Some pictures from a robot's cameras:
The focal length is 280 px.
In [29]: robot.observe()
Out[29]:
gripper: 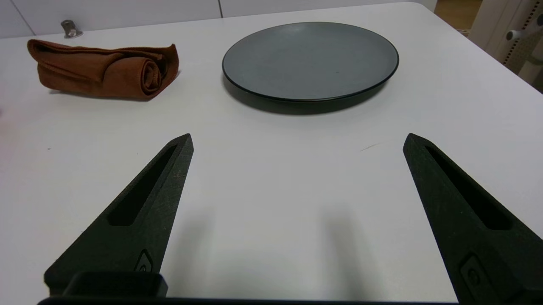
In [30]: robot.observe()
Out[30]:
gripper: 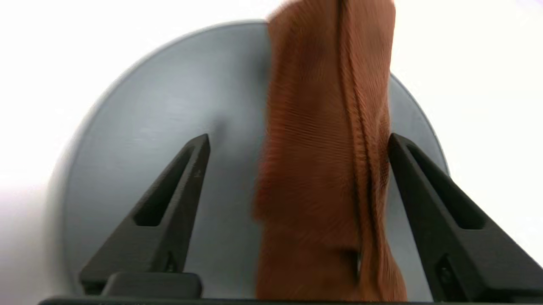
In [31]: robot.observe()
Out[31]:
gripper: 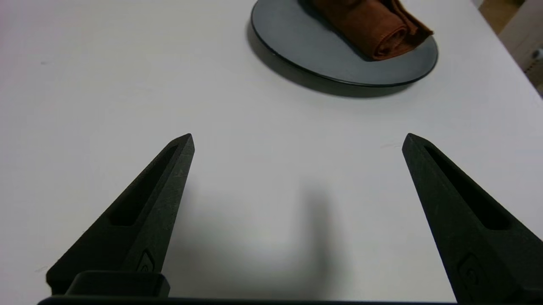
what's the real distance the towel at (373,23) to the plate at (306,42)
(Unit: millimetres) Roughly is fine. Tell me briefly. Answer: 79 mm
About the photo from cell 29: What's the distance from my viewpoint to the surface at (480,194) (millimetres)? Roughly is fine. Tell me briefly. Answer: 88 mm from the camera.
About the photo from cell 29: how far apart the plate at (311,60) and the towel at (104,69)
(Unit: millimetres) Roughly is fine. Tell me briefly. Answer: Close to 272 mm.
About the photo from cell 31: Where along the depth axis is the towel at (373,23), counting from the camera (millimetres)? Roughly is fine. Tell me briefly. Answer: 315 mm, roughly.
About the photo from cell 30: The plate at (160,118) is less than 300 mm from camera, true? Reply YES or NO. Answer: YES
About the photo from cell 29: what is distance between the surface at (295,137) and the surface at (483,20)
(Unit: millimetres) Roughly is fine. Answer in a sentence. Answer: They're about 1560 mm apart.
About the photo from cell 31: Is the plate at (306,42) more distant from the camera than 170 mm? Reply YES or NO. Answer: YES
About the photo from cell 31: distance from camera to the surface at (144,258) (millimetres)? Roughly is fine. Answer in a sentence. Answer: The surface at (144,258) sits about 79 mm away.
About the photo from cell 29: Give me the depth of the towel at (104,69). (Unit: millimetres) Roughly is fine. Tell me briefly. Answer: Approximately 342 mm.
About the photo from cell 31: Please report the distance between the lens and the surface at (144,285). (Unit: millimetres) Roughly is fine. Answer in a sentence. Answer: The camera is 60 mm from the surface at (144,285).
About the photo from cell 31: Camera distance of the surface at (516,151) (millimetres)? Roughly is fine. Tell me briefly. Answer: Depth: 280 mm.
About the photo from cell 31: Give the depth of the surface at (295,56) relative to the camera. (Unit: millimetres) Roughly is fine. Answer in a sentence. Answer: Its depth is about 312 mm.
